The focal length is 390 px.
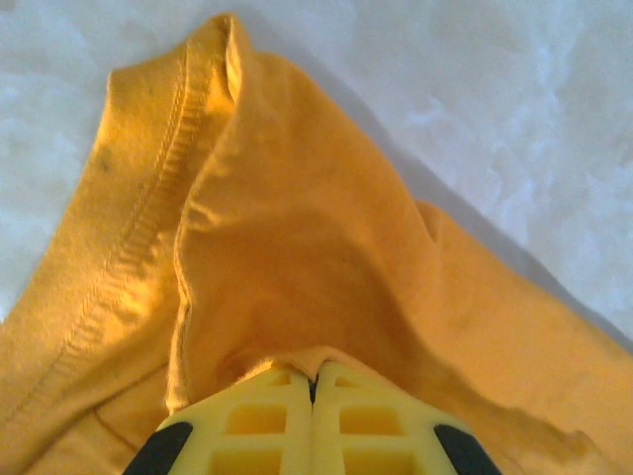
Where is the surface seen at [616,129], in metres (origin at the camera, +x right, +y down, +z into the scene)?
(0.146, -0.053, 0.184)

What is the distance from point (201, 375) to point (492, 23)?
0.168 metres

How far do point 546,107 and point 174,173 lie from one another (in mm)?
157

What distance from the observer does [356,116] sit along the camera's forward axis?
0.463 feet

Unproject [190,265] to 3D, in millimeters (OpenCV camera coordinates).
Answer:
(-37, 8, 120)

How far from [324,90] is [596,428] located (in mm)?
242

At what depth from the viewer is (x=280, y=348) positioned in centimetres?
14.1

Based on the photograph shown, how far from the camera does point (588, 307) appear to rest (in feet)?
0.681

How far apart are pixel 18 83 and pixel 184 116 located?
45mm

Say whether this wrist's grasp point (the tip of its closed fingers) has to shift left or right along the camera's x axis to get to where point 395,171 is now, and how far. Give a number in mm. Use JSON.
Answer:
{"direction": "right", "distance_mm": 30}

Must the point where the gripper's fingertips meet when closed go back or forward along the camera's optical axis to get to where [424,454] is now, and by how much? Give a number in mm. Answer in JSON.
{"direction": "back", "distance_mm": 37}

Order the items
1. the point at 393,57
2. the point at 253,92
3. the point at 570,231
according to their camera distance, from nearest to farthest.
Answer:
the point at 253,92
the point at 393,57
the point at 570,231

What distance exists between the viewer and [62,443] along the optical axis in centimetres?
13.1

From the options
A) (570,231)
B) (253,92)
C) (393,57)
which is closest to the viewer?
(253,92)

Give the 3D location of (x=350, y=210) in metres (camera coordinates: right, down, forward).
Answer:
(0.014, -0.011, 0.138)

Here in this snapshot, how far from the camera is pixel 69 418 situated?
13.0 cm

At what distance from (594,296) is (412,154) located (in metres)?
0.141

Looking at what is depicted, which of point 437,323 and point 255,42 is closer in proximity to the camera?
point 255,42

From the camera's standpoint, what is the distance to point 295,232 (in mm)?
135

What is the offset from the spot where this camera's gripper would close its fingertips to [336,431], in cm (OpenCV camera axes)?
(0.4, -0.3, -3.1)

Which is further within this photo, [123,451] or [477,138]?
[477,138]

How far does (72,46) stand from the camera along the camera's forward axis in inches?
4.32

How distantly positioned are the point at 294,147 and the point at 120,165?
55 mm

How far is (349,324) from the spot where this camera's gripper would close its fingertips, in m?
0.059

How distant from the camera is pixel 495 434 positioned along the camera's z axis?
196mm

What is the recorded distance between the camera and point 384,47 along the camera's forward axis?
0.139 m
